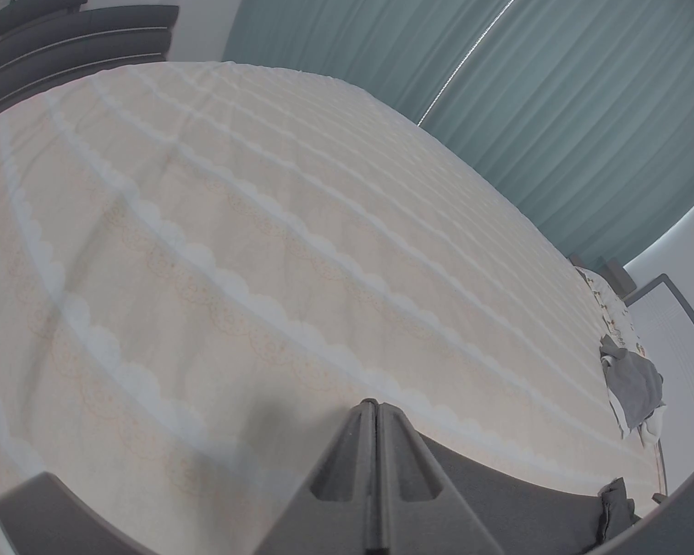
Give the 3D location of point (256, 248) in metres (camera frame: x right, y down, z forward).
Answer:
(-0.066, -0.021, 0.170)

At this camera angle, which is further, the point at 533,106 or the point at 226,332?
the point at 533,106

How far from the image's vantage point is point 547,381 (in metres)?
0.23

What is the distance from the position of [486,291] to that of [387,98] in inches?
56.29

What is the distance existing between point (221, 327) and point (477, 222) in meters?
0.49

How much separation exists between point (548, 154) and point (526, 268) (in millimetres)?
1150

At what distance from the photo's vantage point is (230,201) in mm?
185

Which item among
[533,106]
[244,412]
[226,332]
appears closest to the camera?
[244,412]

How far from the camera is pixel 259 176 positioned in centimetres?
22.1

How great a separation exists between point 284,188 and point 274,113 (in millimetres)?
220

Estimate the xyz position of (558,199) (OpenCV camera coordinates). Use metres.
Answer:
(1.282, -0.504, 1.089)

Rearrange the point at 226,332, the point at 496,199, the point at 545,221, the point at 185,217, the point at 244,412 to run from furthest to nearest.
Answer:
the point at 545,221 → the point at 496,199 → the point at 185,217 → the point at 226,332 → the point at 244,412

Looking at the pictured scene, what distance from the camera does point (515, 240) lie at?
1.764 ft

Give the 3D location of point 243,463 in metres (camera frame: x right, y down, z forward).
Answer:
(-0.052, 0.087, 0.091)

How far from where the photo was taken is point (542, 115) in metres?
0.89

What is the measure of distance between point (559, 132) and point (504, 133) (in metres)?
0.34

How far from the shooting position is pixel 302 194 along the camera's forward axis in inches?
9.17

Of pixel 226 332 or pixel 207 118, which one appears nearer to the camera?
pixel 226 332

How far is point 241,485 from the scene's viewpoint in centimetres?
8.4

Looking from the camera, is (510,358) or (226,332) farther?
(510,358)

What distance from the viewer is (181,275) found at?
0.13 m

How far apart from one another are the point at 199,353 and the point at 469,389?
0.20m

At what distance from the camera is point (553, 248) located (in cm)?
91.0
